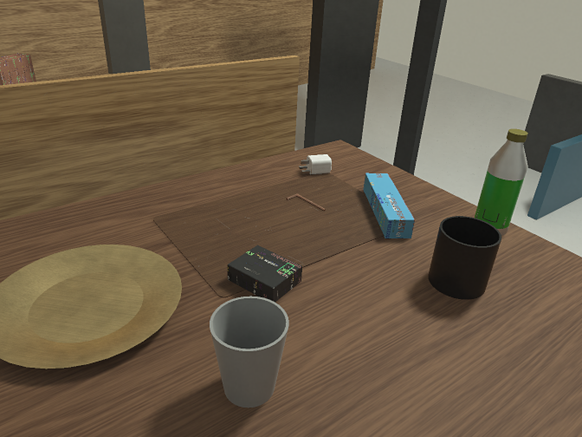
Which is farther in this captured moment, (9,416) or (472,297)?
(472,297)

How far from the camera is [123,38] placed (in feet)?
5.779

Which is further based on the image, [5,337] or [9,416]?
[5,337]

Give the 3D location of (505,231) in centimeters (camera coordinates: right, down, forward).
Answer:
(38.2, 2.4, 84.4)

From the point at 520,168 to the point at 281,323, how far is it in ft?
1.678

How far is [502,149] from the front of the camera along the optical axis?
0.789m

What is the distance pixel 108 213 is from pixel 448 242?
575 mm

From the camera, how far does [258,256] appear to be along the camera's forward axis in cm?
70.4

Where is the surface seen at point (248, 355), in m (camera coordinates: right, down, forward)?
(-0.041, 0.132, 0.458)

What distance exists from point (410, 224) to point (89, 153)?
2.340ft

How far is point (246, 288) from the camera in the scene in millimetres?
678

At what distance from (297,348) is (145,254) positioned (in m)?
0.283

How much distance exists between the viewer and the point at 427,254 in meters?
0.782

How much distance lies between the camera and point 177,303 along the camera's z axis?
62.5cm

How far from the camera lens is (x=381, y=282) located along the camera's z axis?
0.712m

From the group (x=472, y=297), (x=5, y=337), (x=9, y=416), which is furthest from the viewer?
(x=472, y=297)

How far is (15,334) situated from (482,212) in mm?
733

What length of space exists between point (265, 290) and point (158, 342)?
15.4cm

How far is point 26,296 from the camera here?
2.097 ft

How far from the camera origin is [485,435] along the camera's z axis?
495mm

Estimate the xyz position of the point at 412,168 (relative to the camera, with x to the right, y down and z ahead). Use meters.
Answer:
(0.600, -0.245, 2.343)

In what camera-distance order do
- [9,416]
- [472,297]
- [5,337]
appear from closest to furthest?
1. [9,416]
2. [5,337]
3. [472,297]
